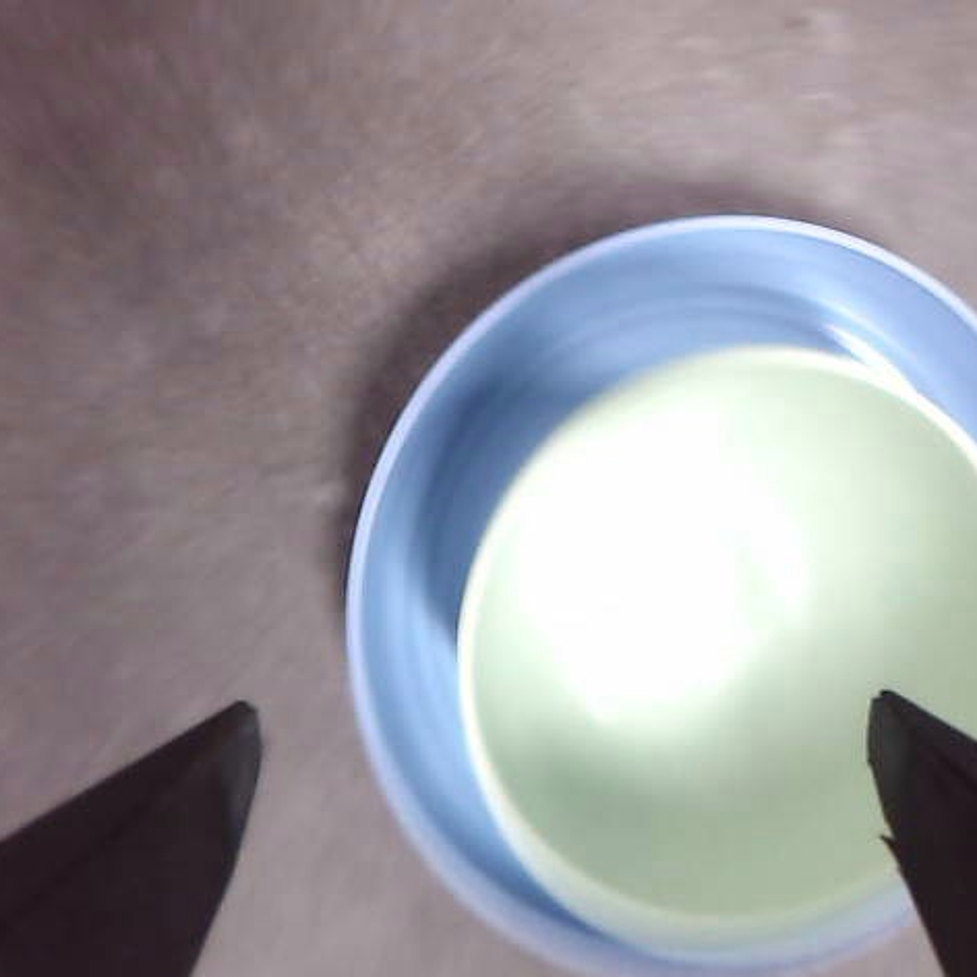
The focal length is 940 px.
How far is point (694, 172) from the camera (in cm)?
26.1
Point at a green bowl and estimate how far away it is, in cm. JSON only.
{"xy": [756, 539], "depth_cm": 26.3}
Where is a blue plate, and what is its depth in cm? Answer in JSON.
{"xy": [665, 290], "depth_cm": 25.4}
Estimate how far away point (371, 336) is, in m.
0.247
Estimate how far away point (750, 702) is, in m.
0.263
